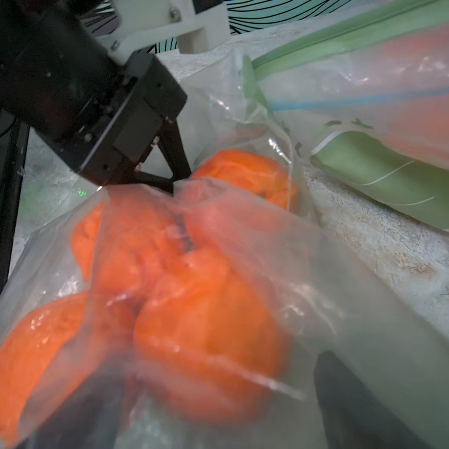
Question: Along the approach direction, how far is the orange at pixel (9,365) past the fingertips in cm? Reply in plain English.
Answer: 0.7 cm forward.

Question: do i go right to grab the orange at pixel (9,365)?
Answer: No

